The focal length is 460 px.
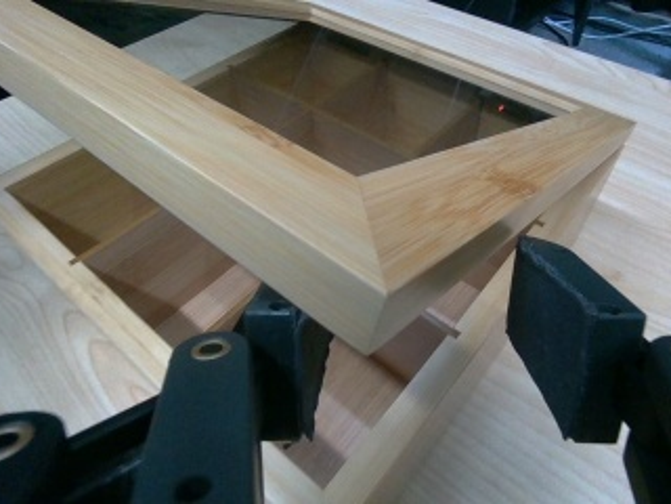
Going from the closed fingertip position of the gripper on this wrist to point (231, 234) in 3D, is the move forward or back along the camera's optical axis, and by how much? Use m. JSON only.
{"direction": "back", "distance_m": 0.024}

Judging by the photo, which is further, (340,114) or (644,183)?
(644,183)

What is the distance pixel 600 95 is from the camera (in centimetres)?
37.5

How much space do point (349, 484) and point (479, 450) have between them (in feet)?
0.321

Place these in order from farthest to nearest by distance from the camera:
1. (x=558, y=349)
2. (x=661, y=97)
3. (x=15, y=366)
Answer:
1. (x=661, y=97)
2. (x=15, y=366)
3. (x=558, y=349)

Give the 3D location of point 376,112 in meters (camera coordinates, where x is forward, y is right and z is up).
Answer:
(0.300, 0.028, 0.092)

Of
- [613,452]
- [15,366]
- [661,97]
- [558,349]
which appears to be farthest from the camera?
[661,97]

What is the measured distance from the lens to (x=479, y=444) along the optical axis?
0.204 metres

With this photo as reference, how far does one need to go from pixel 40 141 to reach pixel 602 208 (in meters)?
0.423

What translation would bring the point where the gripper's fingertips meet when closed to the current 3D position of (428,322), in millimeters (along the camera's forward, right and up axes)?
(59, 16, -18)

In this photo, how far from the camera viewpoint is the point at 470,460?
0.200m

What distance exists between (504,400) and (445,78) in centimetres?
18.4

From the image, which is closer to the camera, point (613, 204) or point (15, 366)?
point (15, 366)

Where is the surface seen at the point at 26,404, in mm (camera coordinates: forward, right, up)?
(236, -151, -75)

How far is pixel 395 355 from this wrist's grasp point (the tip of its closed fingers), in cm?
11.8

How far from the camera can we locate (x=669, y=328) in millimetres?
232

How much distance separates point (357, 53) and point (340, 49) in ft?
0.047

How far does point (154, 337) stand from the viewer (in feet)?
0.554

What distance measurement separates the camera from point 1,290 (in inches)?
11.18

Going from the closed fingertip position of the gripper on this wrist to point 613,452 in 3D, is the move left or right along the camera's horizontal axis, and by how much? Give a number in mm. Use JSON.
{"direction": "right", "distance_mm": 108}

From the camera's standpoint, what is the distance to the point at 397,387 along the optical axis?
22.5cm

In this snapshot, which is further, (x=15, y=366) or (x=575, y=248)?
(x=575, y=248)

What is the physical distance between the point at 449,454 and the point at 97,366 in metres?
0.183

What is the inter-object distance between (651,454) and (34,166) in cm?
27.1

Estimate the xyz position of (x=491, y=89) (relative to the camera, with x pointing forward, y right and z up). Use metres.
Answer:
(0.251, 0.089, 0.092)

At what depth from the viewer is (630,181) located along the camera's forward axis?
12.02 inches

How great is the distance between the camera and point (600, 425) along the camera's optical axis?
2.87 inches
